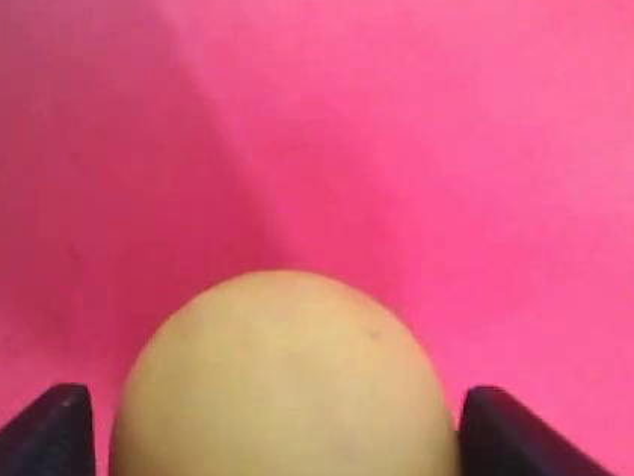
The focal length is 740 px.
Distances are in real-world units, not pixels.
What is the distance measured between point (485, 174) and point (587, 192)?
2.1 centimetres

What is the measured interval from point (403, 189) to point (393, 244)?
12mm

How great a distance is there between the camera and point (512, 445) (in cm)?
9.8

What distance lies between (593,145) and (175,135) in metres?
0.09

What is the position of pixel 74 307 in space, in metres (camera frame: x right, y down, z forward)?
(-0.048, 0.014, 0.146)

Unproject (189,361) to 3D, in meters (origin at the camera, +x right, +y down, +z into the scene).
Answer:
(-0.018, 0.017, 0.102)

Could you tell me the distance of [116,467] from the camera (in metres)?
0.10

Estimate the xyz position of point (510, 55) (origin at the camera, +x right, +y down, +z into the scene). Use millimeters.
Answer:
(42, -39, 164)

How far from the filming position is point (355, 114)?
0.16m

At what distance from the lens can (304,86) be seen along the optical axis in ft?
0.53

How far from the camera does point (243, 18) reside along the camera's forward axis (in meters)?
0.16

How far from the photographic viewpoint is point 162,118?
15.7 cm

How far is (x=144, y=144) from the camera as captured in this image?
155 millimetres

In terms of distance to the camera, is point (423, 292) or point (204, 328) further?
point (423, 292)

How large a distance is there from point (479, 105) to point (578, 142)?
0.072 ft

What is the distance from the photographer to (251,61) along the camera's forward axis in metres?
0.16

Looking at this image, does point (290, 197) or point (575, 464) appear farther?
point (290, 197)

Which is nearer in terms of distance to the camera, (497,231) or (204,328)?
(204,328)

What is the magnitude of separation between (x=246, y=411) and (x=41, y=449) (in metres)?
0.03

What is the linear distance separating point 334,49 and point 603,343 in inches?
3.21

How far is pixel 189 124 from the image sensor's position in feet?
0.52
